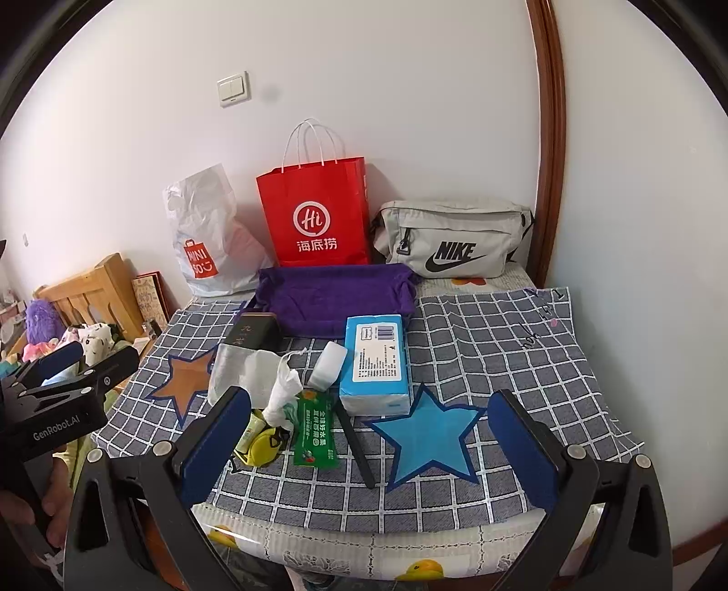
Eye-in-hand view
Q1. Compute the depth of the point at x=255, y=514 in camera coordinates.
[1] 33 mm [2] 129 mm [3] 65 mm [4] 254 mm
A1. 4

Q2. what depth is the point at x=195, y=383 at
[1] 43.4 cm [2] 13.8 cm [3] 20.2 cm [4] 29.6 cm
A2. 1

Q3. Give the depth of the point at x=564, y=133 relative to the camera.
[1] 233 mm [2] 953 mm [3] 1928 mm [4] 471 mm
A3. 4

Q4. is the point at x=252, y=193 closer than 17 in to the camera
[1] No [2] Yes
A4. 1

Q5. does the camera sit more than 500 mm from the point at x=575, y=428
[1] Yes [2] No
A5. 2

